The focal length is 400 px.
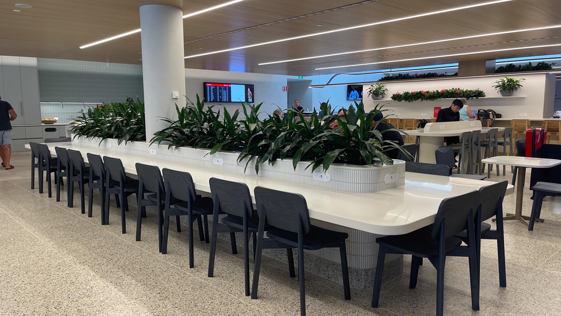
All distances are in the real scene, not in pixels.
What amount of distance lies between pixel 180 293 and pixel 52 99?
38.5 ft

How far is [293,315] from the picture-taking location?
2562mm

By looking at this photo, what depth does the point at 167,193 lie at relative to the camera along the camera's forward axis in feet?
11.5

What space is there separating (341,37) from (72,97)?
929 cm

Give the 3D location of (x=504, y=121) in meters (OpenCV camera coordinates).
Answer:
(5.90, -0.95, 10.64)

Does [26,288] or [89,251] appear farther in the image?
[89,251]

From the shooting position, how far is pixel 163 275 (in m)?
3.19

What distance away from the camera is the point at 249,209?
2.71 metres

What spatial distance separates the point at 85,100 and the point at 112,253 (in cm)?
1069

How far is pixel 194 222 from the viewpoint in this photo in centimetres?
452

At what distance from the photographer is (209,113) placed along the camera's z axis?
15.5ft

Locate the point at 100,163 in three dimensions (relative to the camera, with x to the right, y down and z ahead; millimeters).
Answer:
(-2028, 58, 4559)

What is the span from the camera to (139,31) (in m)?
6.95

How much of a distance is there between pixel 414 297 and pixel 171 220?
2975mm

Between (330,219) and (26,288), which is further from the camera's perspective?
(26,288)

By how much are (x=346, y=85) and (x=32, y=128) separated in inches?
524

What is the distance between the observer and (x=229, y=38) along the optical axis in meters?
7.74

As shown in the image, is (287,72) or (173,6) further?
(287,72)

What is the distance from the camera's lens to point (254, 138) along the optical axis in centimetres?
369

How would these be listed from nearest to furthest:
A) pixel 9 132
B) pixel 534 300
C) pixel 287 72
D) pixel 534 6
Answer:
pixel 534 300 → pixel 534 6 → pixel 9 132 → pixel 287 72

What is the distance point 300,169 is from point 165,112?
2.93 m

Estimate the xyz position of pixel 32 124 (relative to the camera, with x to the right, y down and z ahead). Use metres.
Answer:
(-7.14, -0.96, 11.63)

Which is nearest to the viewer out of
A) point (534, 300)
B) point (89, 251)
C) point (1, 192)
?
point (534, 300)
